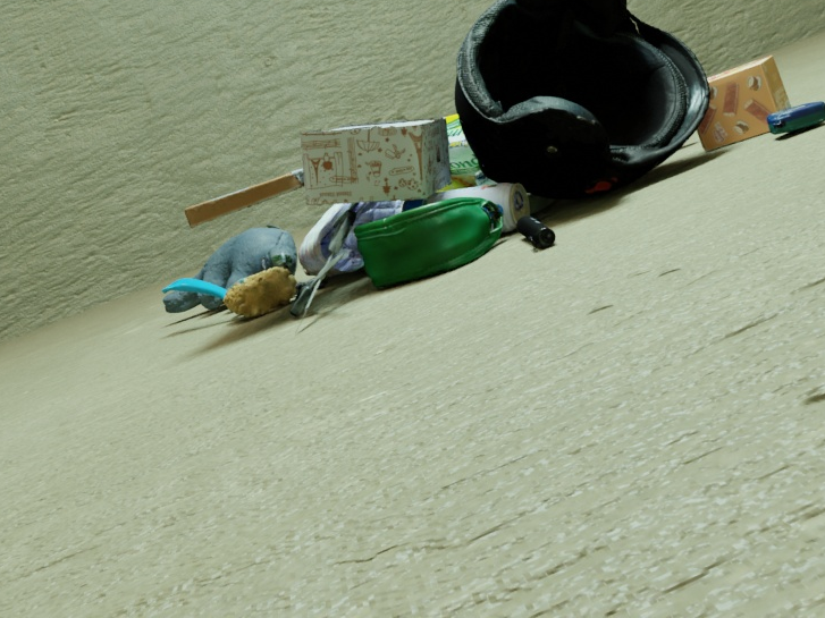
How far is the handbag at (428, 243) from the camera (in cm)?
105.6
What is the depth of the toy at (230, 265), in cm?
144.4
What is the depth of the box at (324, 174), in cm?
112.7
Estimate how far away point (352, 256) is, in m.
1.26
